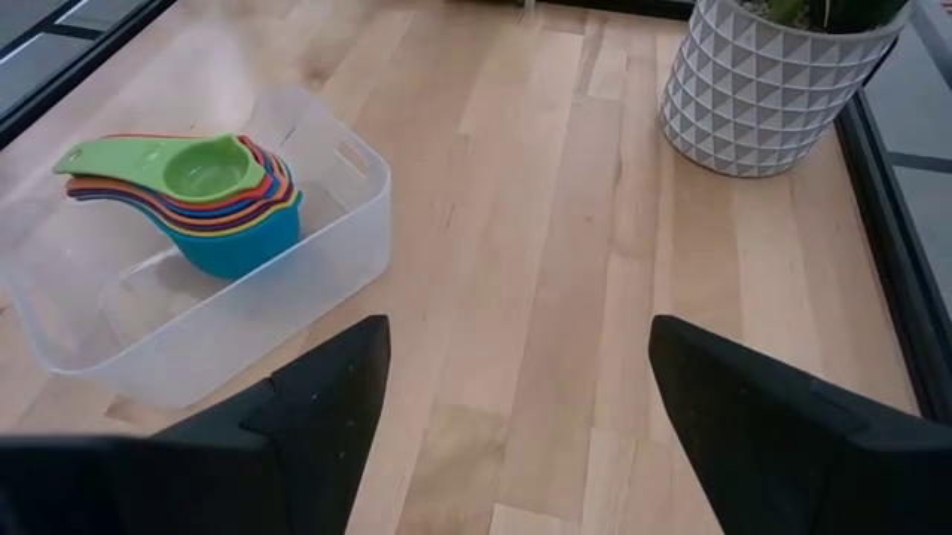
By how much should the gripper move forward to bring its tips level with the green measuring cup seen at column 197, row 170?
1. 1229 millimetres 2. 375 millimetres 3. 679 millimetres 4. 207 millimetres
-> 4. 207 millimetres
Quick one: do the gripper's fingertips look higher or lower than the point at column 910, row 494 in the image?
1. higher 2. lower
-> 1. higher
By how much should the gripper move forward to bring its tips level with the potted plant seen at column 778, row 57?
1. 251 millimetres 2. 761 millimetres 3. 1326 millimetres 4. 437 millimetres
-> 1. 251 millimetres
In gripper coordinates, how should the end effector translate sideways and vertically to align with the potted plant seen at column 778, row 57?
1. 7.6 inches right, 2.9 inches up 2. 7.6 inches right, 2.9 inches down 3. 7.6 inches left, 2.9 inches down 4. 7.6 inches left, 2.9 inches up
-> 1. 7.6 inches right, 2.9 inches up
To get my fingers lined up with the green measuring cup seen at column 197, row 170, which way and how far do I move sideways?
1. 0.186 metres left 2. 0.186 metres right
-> 1. 0.186 metres left
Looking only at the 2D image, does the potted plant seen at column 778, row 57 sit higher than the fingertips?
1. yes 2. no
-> 1. yes
